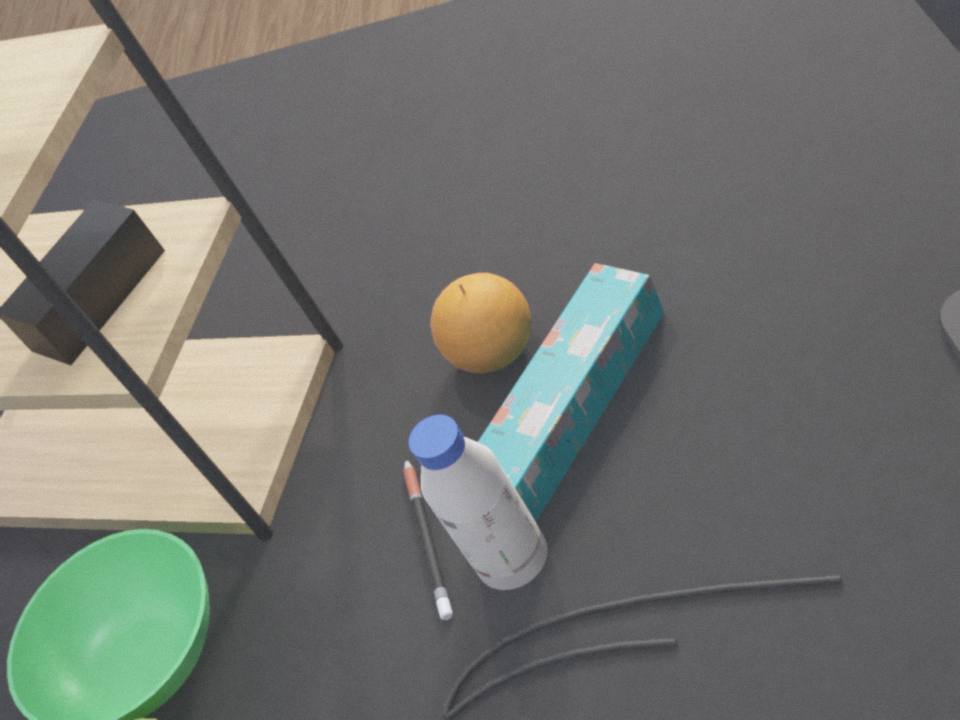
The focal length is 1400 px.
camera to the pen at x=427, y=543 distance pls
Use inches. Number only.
36.3
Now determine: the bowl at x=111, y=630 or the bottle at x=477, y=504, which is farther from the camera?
bowl
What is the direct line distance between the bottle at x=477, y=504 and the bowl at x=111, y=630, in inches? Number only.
12.5
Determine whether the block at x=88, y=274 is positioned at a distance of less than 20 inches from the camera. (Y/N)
N
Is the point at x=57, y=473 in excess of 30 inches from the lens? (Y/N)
Y
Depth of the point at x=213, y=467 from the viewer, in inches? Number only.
36.4
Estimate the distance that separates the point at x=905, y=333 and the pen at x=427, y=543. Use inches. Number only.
13.3
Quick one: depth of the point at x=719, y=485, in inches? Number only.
34.5
